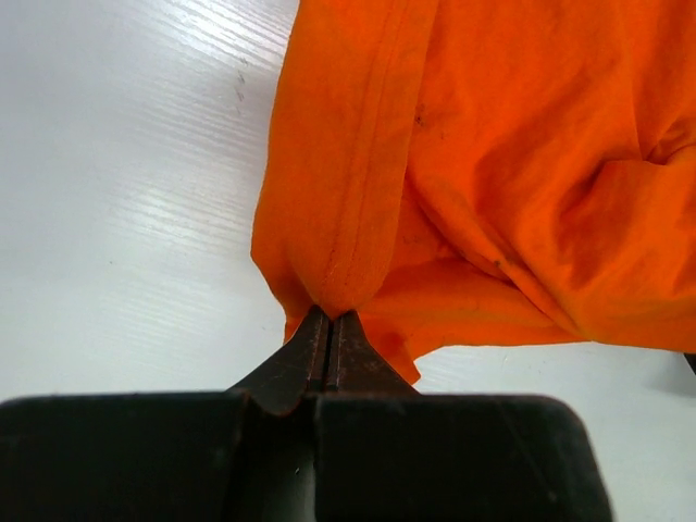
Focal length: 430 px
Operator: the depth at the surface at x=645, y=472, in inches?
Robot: Maybe 14.4 in.
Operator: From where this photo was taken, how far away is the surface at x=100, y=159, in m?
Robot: Depth: 0.215 m.
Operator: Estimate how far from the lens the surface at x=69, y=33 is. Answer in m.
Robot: Estimated at 0.193 m.
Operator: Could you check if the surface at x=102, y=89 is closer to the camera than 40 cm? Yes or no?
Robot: Yes.
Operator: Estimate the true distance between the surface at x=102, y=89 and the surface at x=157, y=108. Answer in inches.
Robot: It's about 1.0 in.
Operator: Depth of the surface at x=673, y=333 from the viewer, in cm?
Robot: I'd say 25.8 cm.
